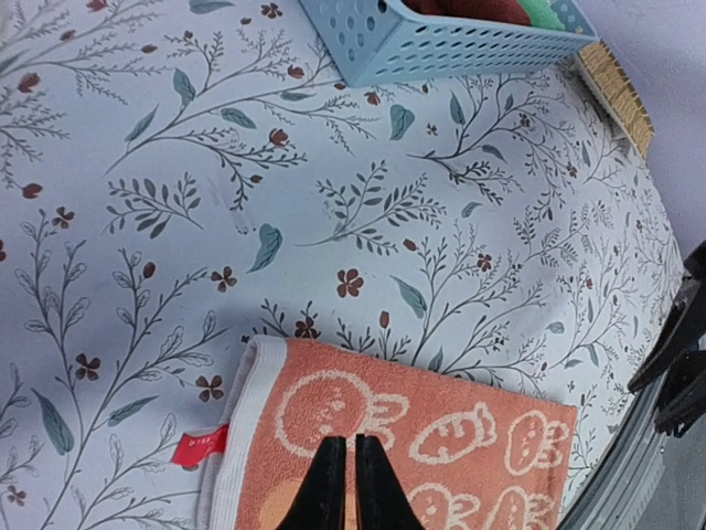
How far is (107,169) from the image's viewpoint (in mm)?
166

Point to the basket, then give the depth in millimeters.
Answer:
(441, 50), 215 millimeters

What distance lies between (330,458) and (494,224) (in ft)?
0.75

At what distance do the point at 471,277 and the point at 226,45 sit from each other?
223mm

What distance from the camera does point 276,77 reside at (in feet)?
0.71

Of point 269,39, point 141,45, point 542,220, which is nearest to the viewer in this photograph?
point 141,45

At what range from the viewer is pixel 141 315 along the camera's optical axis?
0.16 m

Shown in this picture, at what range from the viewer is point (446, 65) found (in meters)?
0.25

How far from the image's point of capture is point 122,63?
17.7cm

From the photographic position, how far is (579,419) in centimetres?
26.9

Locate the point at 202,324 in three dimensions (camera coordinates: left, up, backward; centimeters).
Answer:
(7.2, -3.1, -17.3)

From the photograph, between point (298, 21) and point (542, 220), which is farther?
point (542, 220)

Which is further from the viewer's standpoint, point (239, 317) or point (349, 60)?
point (349, 60)

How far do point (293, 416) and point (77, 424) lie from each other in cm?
10.9

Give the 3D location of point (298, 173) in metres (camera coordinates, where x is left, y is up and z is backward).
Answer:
(0.029, 0.049, -0.209)

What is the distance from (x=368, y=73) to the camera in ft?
0.72

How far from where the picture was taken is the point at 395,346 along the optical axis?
0.695 feet

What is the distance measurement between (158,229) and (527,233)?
0.859 feet
